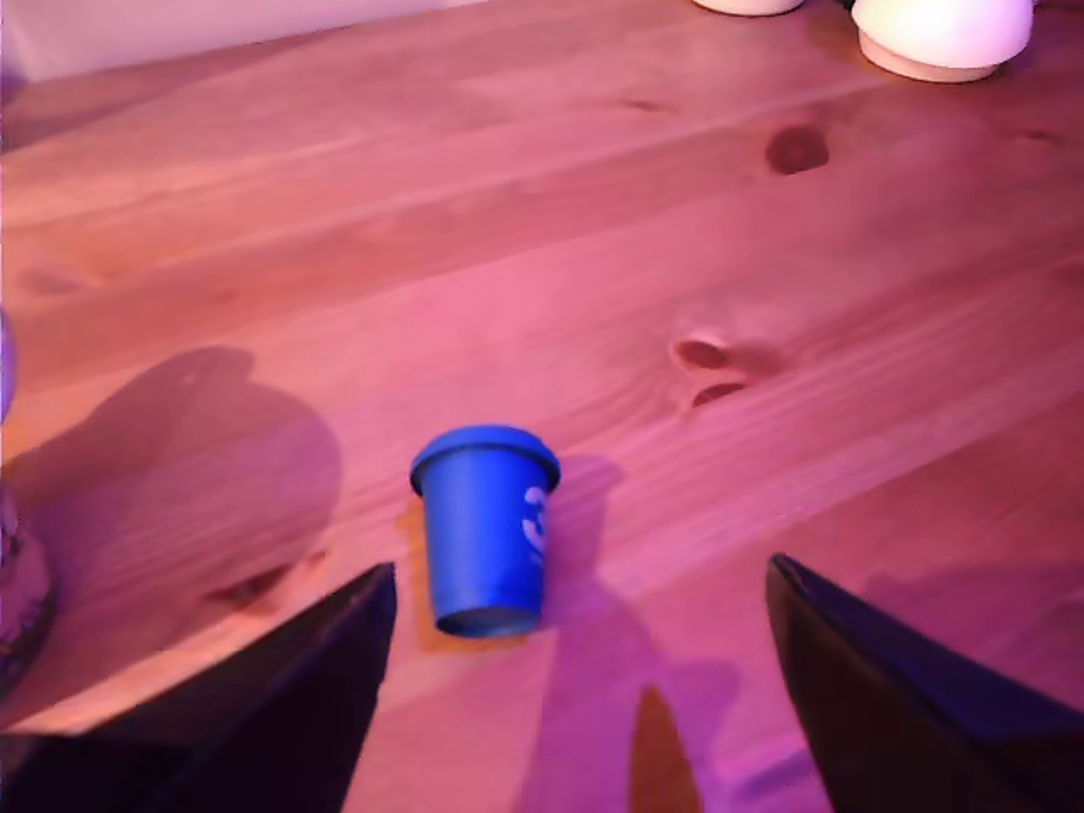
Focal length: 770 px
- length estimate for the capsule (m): 0.049
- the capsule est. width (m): 0.027
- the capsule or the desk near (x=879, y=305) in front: capsule
